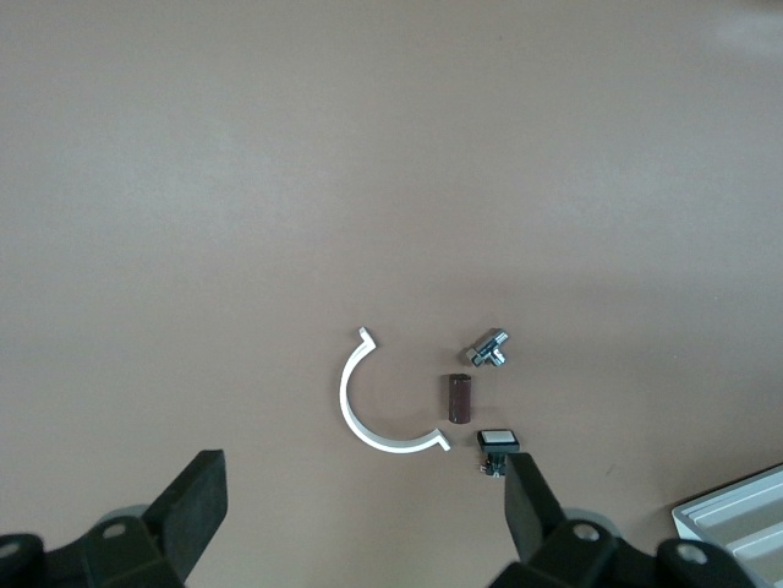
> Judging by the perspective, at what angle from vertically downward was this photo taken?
Around 8°.
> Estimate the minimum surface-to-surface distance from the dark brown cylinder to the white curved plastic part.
Around 0.8 inches.
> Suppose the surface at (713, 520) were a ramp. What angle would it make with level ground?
Around 11°.
